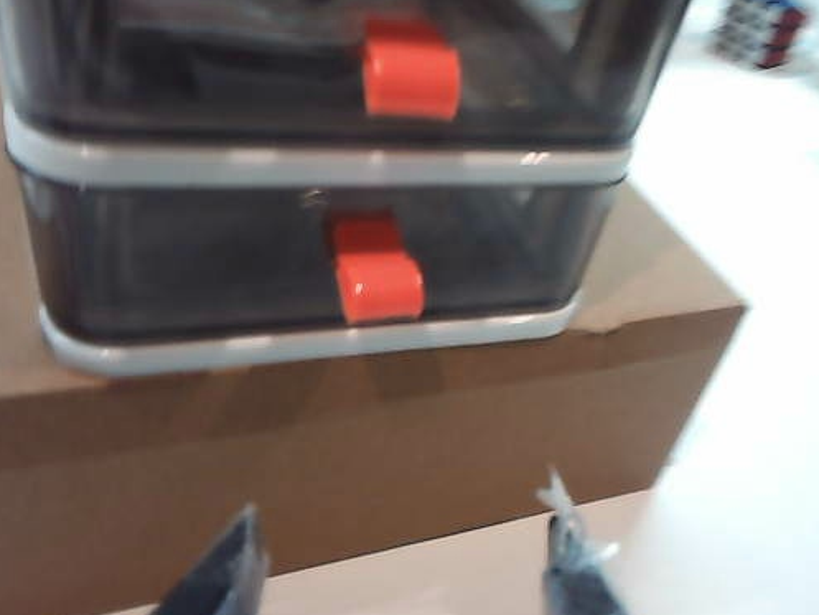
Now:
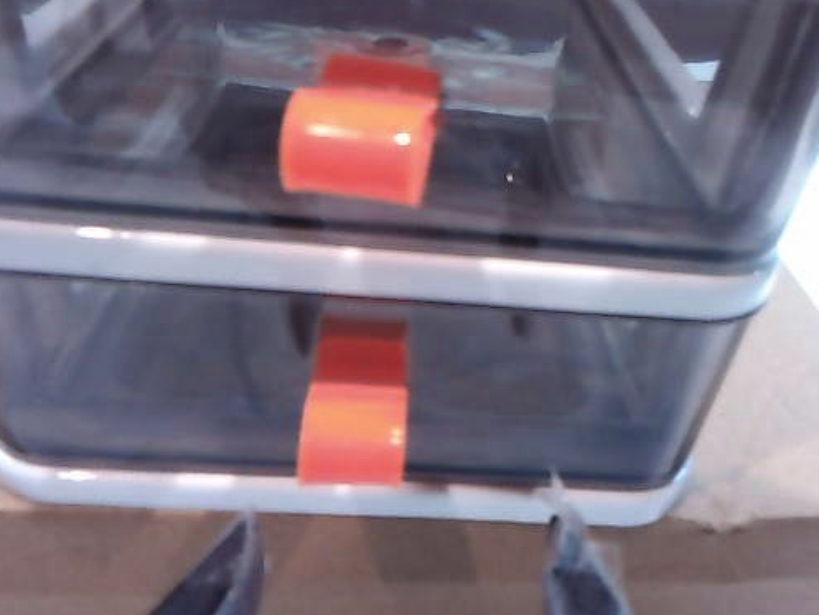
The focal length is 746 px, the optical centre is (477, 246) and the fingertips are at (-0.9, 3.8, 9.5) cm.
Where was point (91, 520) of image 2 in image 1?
[157, 386]
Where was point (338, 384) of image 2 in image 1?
[360, 255]
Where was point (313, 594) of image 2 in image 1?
[329, 419]
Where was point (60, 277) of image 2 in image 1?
[149, 188]
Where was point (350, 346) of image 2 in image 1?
[359, 228]
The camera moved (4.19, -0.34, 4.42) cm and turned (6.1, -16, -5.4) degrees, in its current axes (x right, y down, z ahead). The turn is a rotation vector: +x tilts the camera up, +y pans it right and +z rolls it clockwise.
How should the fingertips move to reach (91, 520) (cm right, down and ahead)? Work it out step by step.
Same point in image 1: (157, 386)
Lens distortion: small
Without the rotation = (157, 386) rotated by (-6.1, 16, 5.4) degrees = (364, 436)
Disparity in x = 364 − 91 = 273 px
Pixels from centre = 364 − 477 = -113 px
Depth = (focal length × move right − pixels from centre × move ahead) ÷ disparity = (746 × 4.19 − (-113) × 4.42) ÷ 273 = (3125.74 − (-499.46)) ÷ 273 = 3625.2 ÷ 273 = 13.3 cm
Right of the camera = (x − centre x) × depth ÷ focal length = (91 − 477) × 13.3 ÷ 746 = -6.9 cm
Down from the camera = (y − centre y) × depth ÷ focal length = (520 − 246) × 13.3 ÷ 746 = 4.9 cm
From the fingertips = (right, down, depth) − fingertips = (-6.9, 4.9, 13.3) − (-0.9, 3.8, 9.5) = (-6.0, 1.1, 3.8) cm
Would the fingertips close on that exact spot? no
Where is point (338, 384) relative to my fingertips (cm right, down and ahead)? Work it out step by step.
Same point in image 1: (360, 255)
Lens distortion: small
Without the rotation = (360, 255) rotated by (-6.1, 16, 5.4) degrees = (565, 334)
Disparity in x = 565 − 338 = 227 px
Pixels from centre = 565 − 477 = 88 px
Depth = (focal length × move right − pixels from centre × move ahead) ÷ disparity = (746 × 4.19 − 88 × 4.42) ÷ 227 = (3125.74 − 388.96) ÷ 227 = 2736.78 ÷ 227 = 12.1 cm
Right of the camera = (x − centre x) × depth ÷ focal length = (338 − 477) × 12.1 ÷ 746 = -2.3 cm
Down from the camera = (y − centre y) × depth ÷ focal length = (384 − 246) × 12.1 ÷ 746 = 2.2 cm
From the fingertips = (right, down, depth) − fingertips = (-2.3, 2.2, 12.1) − (-0.9, 3.8, 9.5) = (-1.4, -1.6, 2.6) cm
Would the fingertips close on that exact spot? no
